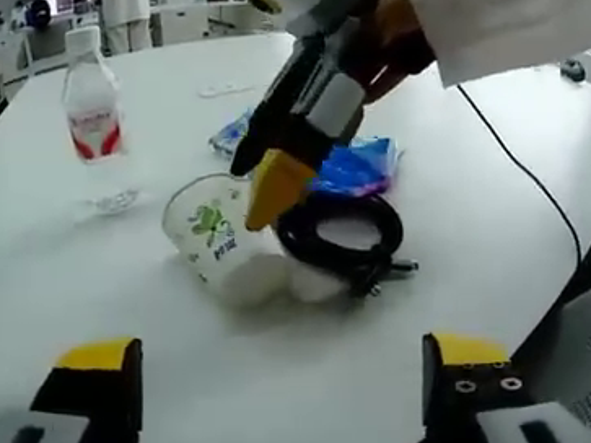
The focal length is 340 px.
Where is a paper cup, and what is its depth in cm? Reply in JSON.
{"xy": [235, 259], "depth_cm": 20.6}
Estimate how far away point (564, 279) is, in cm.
23.3
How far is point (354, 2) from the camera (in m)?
0.175
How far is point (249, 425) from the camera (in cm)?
15.8
